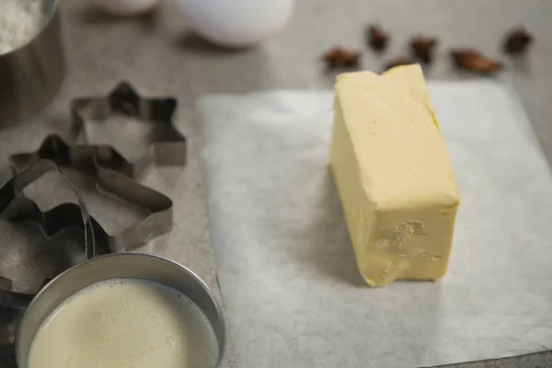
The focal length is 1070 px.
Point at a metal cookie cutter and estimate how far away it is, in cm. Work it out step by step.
Pixel: (107, 183)
Opposite edges: (44, 141), (164, 233)
Size in the image = √((164 - 44)² + (233 - 141)²) = 151 px
Actual size ≈ 6.4 cm
Depth = focal length × actual size / size in the image = 1070 × 6.4 / 151 = 45.4 cm
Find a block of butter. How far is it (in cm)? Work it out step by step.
Pixel: (393, 175)
Opposite edges: (376, 75), (409, 278)
Size in the image = √((409 - 376)² + (278 - 75)²) = 206 px
Actual size ≈ 8.2 cm
Depth = focal length × actual size / size in the image = 1070 × 8.2 / 206 = 42.6 cm
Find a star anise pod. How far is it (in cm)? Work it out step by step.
Pixel: (475, 61)
Opposite edges: (451, 54), (501, 68)
Size in the image = √((501 - 451)² + (68 - 54)²) = 52 px
Actual size ≈ 2.6 cm
Depth = focal length × actual size / size in the image = 1070 × 2.6 / 52 = 53.5 cm
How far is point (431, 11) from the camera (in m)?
0.564
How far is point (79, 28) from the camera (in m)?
0.538
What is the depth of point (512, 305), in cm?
43.7
